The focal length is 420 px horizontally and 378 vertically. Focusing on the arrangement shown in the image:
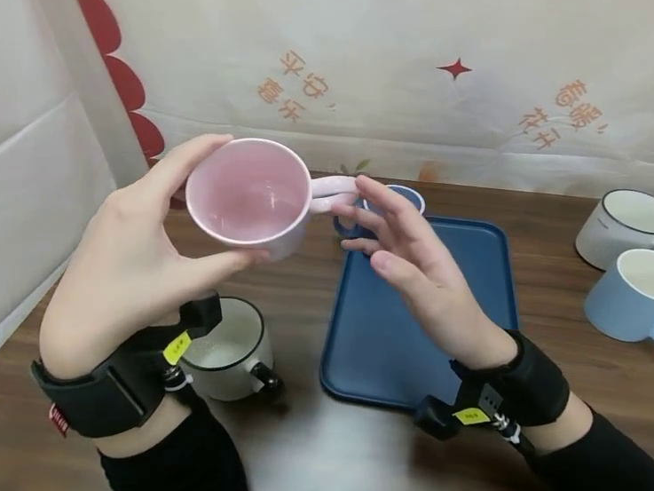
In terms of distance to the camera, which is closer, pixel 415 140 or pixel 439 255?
pixel 439 255

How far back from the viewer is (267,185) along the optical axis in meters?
0.322

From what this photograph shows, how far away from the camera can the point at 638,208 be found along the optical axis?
50.6cm

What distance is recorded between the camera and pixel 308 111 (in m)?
0.614

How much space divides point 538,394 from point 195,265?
0.241m

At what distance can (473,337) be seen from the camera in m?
0.279

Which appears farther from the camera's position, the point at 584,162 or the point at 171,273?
the point at 584,162

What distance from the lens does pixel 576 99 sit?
534 mm

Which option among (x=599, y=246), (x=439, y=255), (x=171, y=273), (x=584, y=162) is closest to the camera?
(x=171, y=273)

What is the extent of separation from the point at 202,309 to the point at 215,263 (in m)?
0.053

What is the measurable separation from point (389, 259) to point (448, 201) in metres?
0.425

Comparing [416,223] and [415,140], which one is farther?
[415,140]

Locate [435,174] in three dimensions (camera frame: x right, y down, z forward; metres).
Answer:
(0.180, -0.131, 0.684)

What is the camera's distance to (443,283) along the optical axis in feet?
0.910

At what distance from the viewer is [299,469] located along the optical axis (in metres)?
0.419

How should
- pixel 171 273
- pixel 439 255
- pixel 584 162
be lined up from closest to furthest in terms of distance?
1. pixel 171 273
2. pixel 439 255
3. pixel 584 162

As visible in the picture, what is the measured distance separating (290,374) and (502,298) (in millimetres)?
274

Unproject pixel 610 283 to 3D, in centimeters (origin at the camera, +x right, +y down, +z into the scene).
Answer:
(32.1, 4.8, 46.9)

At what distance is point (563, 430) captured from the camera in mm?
298

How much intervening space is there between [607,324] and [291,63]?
21.09 inches

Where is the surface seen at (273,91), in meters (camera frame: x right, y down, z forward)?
(-0.078, -0.247, 0.594)

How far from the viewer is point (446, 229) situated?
58.7cm

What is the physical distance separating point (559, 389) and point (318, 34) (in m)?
0.495
